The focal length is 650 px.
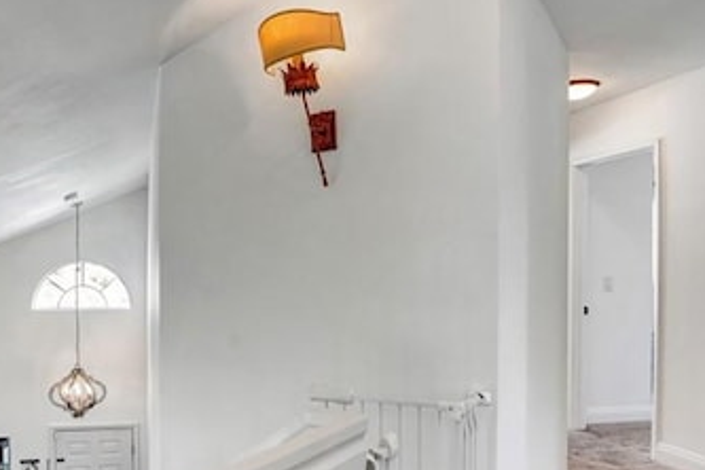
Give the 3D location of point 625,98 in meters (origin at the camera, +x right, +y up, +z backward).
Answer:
(1.81, 0.92, -4.89)

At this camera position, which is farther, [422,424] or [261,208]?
[261,208]

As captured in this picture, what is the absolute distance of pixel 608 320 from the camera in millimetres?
6166

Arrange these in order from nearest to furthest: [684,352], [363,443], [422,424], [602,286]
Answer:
[363,443], [422,424], [684,352], [602,286]

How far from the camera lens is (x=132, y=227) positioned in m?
7.74

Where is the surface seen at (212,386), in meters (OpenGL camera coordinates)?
(-0.71, -0.76, -3.19)

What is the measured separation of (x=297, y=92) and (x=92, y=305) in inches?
233

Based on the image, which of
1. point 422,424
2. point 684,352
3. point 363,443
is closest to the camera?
point 363,443

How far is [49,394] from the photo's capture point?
7255mm

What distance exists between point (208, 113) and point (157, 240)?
2.84 feet

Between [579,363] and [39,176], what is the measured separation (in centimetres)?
437

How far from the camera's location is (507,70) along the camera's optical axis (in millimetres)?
2647

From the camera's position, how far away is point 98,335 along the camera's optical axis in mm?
7561

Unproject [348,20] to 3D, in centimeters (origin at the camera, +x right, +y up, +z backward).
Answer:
(-4, 90, -284)

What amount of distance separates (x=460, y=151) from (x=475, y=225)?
0.94 feet

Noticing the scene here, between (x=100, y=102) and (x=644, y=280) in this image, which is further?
(x=644, y=280)

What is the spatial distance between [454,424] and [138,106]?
2674 mm

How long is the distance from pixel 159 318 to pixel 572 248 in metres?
3.30

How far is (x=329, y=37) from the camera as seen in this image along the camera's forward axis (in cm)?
247

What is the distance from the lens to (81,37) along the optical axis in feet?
7.94

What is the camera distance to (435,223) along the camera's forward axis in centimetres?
262

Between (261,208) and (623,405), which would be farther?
(623,405)

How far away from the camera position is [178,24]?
2.88 meters
